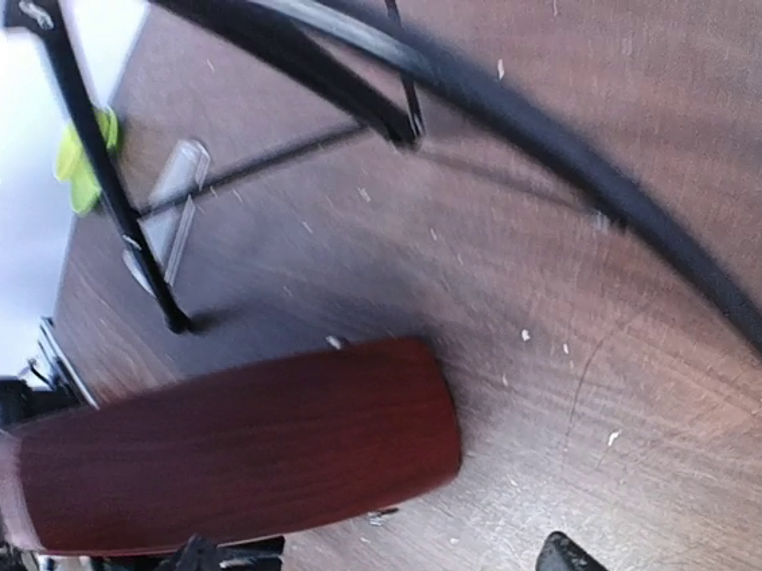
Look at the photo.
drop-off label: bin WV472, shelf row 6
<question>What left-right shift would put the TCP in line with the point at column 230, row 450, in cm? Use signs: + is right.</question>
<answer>-5</answer>
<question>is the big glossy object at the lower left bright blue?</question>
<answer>No, it's dark reddish-brown.</answer>
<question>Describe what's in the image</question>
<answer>A slightly blurry view of a scuffed brown wood-look surface with light specks, a large glossy reddish-brown object, thin black legs or rods, a curved black tube or cable, and a clear item and a yellow-green item at the left.</answer>
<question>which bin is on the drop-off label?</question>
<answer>Bin WV472</answer>
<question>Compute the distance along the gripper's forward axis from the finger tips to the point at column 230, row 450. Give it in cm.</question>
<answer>6</answer>
